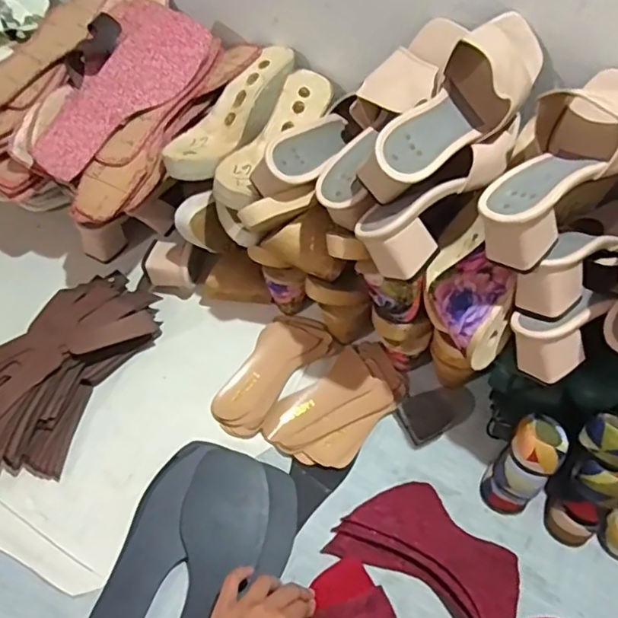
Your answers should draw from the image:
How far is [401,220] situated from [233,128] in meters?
0.299

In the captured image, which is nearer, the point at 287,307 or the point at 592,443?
the point at 592,443

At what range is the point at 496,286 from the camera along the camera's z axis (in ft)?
1.767

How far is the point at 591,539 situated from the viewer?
2.092 ft

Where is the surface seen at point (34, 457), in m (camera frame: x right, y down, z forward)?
(-0.305, 0.165, 0.632)

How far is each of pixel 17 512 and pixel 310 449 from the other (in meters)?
0.326

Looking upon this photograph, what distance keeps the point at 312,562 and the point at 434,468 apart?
179mm

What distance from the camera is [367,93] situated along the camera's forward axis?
577 millimetres

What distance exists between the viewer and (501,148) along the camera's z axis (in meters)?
0.546

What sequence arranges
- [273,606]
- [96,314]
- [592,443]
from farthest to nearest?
[96,314] → [592,443] → [273,606]

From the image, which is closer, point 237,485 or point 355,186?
point 355,186

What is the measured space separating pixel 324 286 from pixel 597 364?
0.308 meters

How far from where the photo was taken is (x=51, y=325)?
2.247 ft

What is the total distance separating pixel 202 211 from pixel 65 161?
6.65 inches

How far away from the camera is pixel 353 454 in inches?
26.39

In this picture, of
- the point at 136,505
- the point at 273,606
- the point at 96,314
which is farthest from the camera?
the point at 96,314

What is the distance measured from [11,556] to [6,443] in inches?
4.58

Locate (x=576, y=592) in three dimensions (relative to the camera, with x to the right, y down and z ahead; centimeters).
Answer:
(28.4, 30.1, 60.5)

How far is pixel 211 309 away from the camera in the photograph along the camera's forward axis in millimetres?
777

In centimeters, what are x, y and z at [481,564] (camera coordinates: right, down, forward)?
(17.9, 26.5, 59.1)

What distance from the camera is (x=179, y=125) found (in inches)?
28.14

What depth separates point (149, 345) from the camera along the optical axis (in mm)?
747

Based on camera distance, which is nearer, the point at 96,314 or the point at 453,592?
the point at 453,592
